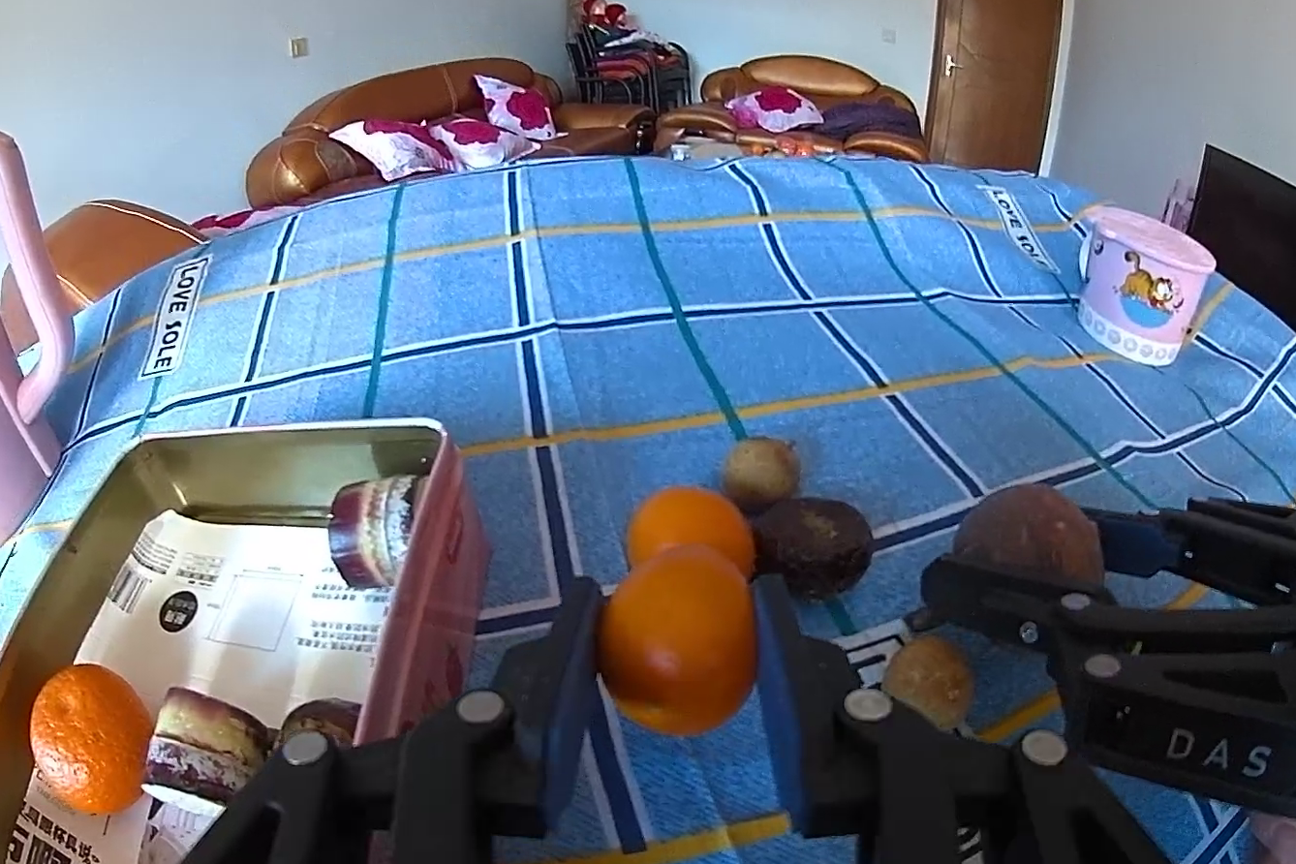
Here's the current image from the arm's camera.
Tell me how wide the dark wrinkled fruit at (817, 544) is. (Unit: meters) -> It measures about 0.034 meters.
Looking at this photo, what's the depth of the dark wrinkled fruit at (817, 544)? (Unit: meters) -> Somewhere near 0.164 meters.
